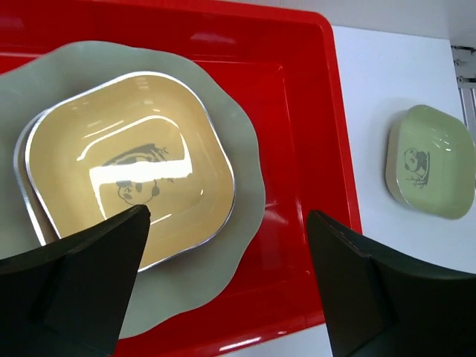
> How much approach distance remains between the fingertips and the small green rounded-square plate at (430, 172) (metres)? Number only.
0.196
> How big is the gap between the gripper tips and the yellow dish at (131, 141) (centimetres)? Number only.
15.0
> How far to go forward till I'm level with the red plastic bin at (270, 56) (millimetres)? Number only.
233
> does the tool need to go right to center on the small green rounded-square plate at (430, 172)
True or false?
true
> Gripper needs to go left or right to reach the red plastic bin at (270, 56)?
right
